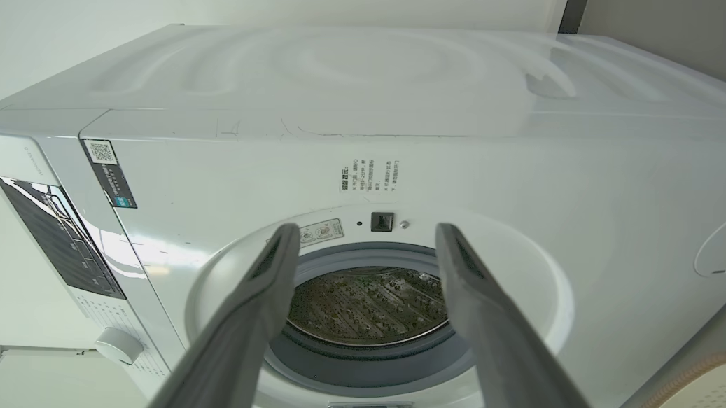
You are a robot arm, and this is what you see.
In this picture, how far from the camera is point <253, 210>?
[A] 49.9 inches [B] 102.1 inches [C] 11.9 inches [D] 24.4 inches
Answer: C
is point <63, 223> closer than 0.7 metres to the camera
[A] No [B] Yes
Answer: B
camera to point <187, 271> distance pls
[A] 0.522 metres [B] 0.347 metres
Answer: B
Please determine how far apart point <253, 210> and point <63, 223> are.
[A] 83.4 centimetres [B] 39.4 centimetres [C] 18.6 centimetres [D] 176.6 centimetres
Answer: C
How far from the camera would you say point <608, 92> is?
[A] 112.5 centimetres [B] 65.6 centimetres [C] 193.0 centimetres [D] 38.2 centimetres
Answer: D
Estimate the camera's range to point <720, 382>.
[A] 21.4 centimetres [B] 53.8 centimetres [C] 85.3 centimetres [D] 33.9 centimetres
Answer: D
